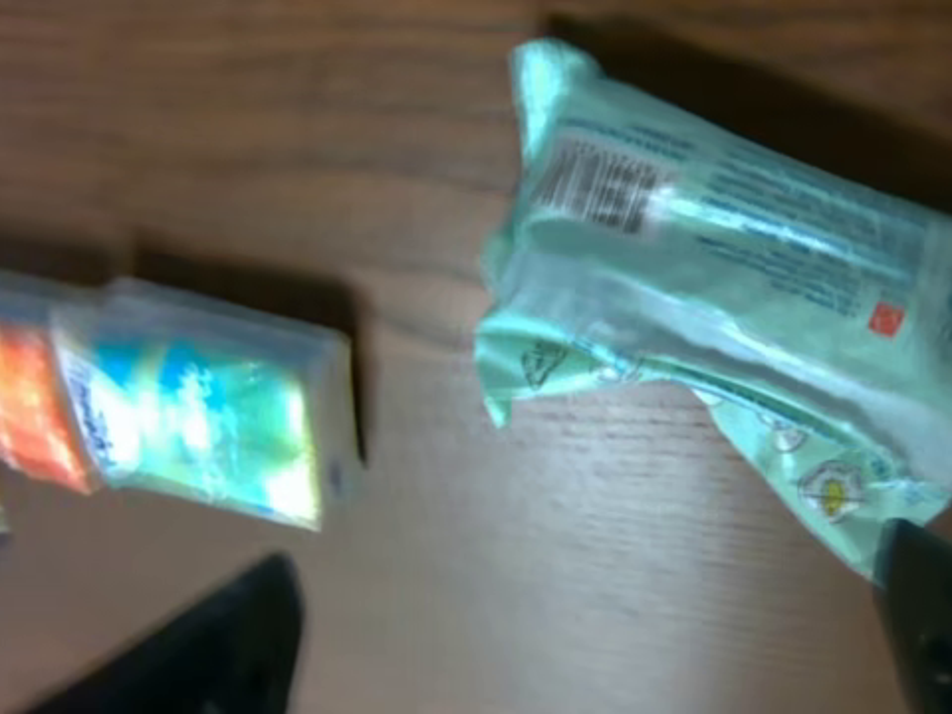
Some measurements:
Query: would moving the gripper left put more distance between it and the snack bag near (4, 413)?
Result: no
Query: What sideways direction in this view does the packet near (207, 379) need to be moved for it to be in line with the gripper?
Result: right
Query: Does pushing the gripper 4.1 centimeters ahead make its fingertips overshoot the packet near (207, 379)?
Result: no
